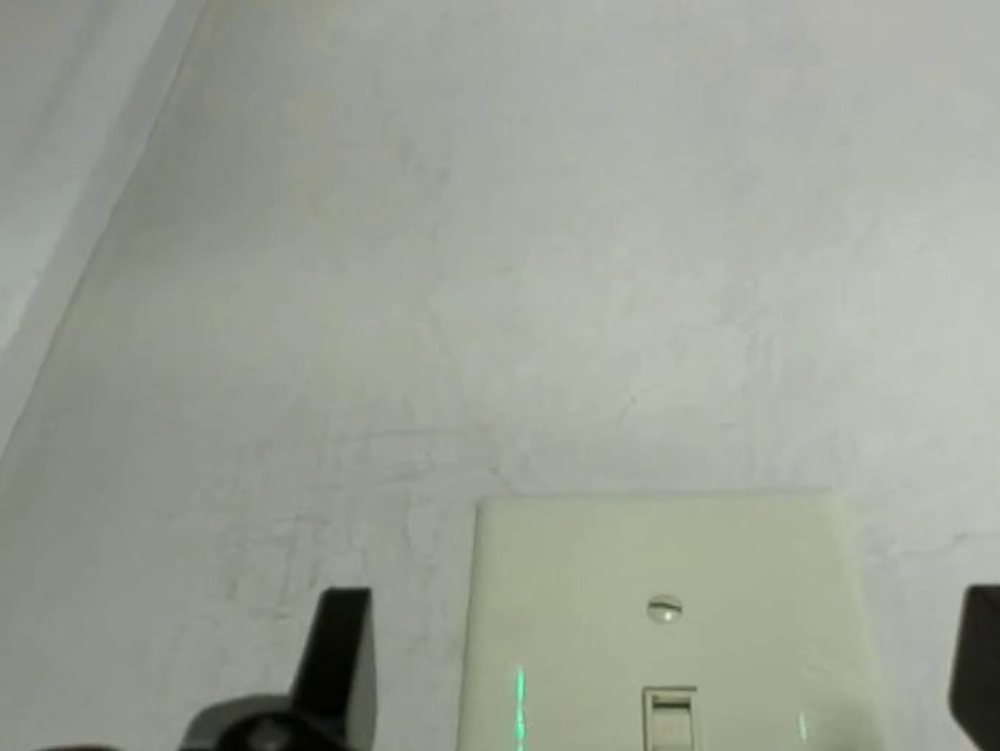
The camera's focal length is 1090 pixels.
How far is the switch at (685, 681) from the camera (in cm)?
20.7
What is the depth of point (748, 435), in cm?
24.8
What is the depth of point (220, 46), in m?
0.40
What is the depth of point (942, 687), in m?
0.21
